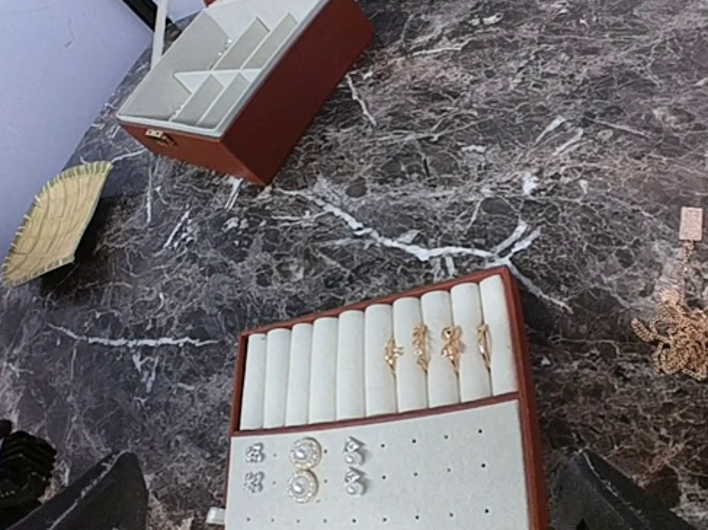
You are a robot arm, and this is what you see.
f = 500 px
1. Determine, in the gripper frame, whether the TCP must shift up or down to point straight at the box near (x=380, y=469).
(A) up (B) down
(B)
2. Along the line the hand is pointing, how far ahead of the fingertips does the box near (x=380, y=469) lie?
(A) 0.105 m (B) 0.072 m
(B)
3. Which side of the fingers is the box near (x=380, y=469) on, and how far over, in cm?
1.3 cm right.
